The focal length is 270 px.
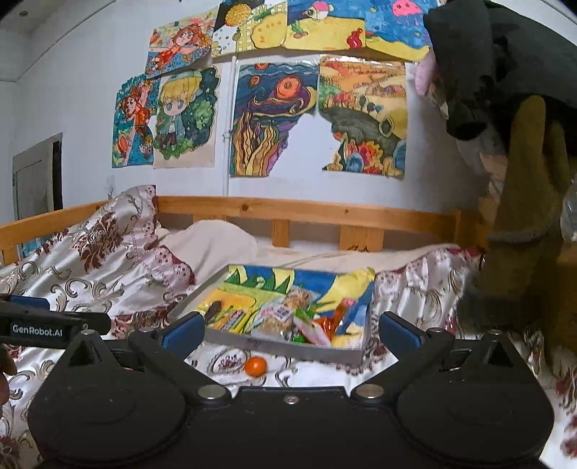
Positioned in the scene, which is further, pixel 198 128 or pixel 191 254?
pixel 198 128

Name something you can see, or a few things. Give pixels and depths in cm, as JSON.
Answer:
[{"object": "grey tray", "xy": [299, 352], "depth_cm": 38.6}, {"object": "wall", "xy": [307, 146], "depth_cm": 74.6}]

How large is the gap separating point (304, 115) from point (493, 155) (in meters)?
0.53

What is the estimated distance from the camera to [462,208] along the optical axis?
682 millimetres

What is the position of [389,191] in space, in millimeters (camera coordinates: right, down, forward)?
(282, -167, 729)

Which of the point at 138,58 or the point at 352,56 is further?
the point at 138,58

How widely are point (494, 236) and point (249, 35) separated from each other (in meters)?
0.87

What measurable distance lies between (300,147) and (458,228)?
1.643 ft

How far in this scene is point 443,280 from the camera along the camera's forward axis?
0.44 m

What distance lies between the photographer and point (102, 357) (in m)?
0.06

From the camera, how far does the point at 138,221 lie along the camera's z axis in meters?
0.68

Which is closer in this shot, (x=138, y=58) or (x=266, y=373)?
(x=266, y=373)

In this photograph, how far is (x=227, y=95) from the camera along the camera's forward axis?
0.74m

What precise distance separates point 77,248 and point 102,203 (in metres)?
0.30

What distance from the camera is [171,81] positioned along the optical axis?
2.504ft

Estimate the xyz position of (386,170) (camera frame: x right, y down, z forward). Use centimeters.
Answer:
(27.2, -22.6, 71.6)

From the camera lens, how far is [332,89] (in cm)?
68.3

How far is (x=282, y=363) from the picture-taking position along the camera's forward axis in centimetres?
39.0
